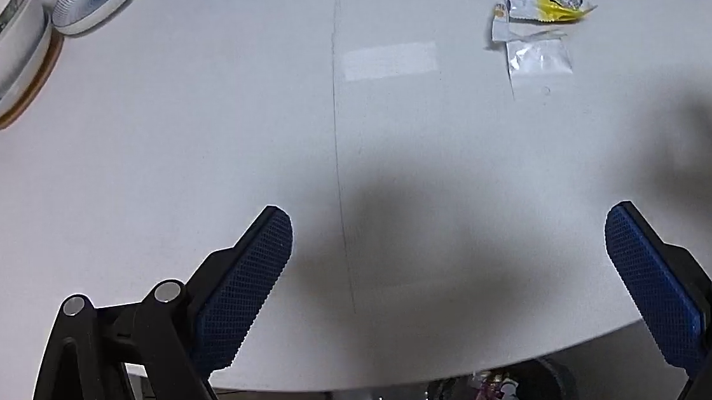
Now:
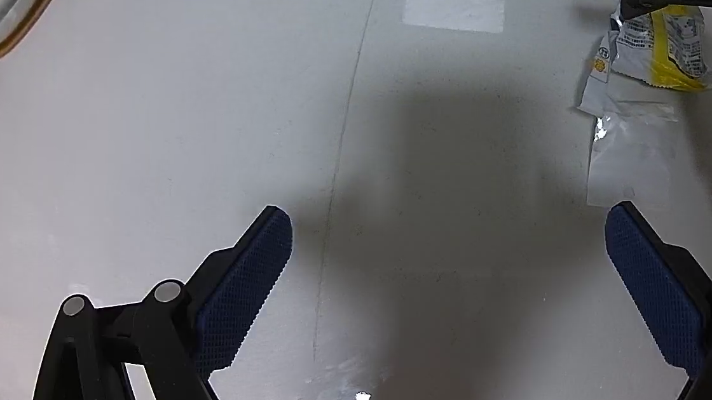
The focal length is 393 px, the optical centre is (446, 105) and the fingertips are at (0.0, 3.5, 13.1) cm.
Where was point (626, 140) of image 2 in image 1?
[533, 57]
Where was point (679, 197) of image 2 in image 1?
[582, 87]
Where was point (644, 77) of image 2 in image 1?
[536, 17]
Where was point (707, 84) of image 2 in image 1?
[584, 10]
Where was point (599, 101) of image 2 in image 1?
[504, 34]
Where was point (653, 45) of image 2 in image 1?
out of view
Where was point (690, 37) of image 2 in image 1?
out of view
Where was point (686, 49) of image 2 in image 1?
out of view
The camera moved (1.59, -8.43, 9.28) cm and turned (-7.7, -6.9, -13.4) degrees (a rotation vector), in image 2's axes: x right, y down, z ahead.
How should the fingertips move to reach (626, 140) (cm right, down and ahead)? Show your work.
In image 1: (533, 57)
Lens distortion: large, but it mostly cancels out here
Corrected for the turn = (533, 57) rotated by (7.7, 6.9, 13.4) degrees = (602, 29)
Disparity in y = 29 - 140 = -111 px
Pixels from centre = 29 - 105 = -76 px
Depth = (focal length * move down - pixels from centre * move ahead) / disparity = (393 * (-8.43) - (-76) * 9.28) / (-111) = (-3312.99 - (-705.28)) / (-111) = -2607.71 / (-111) = 23.5 cm
Right of the camera ≈ 11.8 cm
Down from the camera ≈ 2.3 cm
Offset = (right, down, depth) - fingertips = (11.8, 2.3, 23.5) - (0.0, 3.5, 13.1) = (11.8, -1.2, 10.4) cm
Between the fingers? no
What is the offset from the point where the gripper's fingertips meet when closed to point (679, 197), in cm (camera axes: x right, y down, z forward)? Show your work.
In image 1: (582, 87)
Lens distortion: too large to triangulate
Depth ≈ 21.4 cm
Right of the camera ≈ 14.9 cm
Down from the camera ≈ 5.8 cm
Offset = (right, down, depth) - fingertips = (14.9, 5.8, 21.4) - (0.0, 3.5, 13.1) = (14.9, 2.3, 8.3) cm
Between the fingers? no
